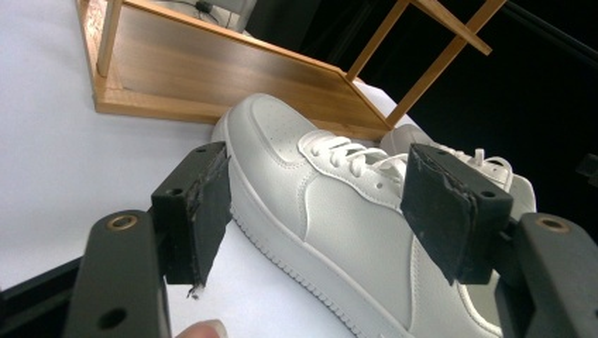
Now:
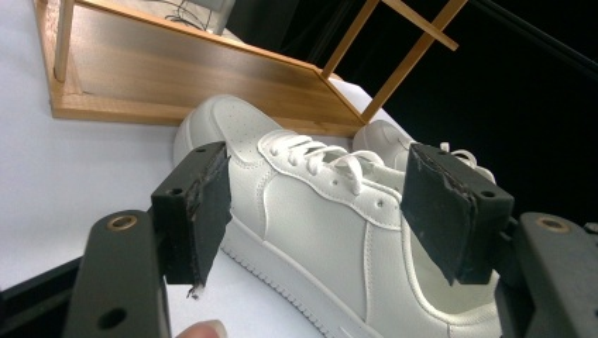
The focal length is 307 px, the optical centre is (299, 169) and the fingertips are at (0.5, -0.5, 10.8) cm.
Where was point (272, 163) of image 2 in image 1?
[313, 164]
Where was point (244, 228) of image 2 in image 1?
[284, 229]
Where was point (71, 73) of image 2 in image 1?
[112, 69]
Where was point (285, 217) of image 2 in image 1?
[327, 219]
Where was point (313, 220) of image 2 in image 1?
[356, 223]
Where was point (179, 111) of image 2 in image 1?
[214, 110]
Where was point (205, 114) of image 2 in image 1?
[244, 113]
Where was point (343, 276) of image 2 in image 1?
[387, 282]
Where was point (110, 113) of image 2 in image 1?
[150, 109]
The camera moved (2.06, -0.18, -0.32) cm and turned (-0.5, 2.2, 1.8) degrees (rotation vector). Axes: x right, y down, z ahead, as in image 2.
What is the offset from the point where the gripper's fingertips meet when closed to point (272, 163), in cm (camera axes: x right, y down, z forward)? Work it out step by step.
Match in image 1: (313, 164)
Lens distortion: small
With the camera's turn undone = (313, 164) rotated by (0.5, -2.2, -1.8) degrees = (301, 161)
Shift in x = 301 - 272 = 29 px
Pixels from centre = 301 - 299 = 2 px
Depth = (focal length × move right - pixels from centre × move ahead) / shift = (307 × 2.06 - 2 × (-0.32)) / 29 = (632.42 - (-0.64)) / 29 = 633.06 / 29 = 21.8 cm
Right of the camera = (x - centre x) × depth / focal length = (272 - 299) × 21.8 / 307 = -1.9 cm
Down from the camera = (y - centre y) × depth / focal length = (163 - 169) × 21.8 / 307 = -0.4 cm
From the fingertips = (right, down, depth) - fingertips = (-1.9, -0.4, 21.8) - (0.5, -0.5, 10.8) = (-2.4, 0.1, 11.0) cm
Between the fingers? no
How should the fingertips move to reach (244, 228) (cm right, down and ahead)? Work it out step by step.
Match in image 1: (284, 229)
Lens distortion: small
With the camera's turn undone = (284, 229) rotated by (0.5, -2.2, -1.8) degrees = (274, 227)
Shift in x = 274 - 244 = 30 px
Pixels from centre = 274 - 299 = -25 px
Depth = (focal length × move right - pixels from centre × move ahead) / shift = (307 × 2.06 - (-25) × (-0.32)) / 30 = (632.42 - 8) / 30 = 624.42 / 30 = 20.8 cm
Right of the camera = (x - centre x) × depth / focal length = (244 - 299) × 20.8 / 307 = -3.7 cm
Down from the camera = (y - centre y) × depth / focal length = (228 - 169) × 20.8 / 307 = 4.0 cm
From the fingertips = (right, down, depth) - fingertips = (-3.7, 4.0, 20.8) - (0.5, -0.5, 10.8) = (-4.2, 4.5, 10.0) cm
Between the fingers? no
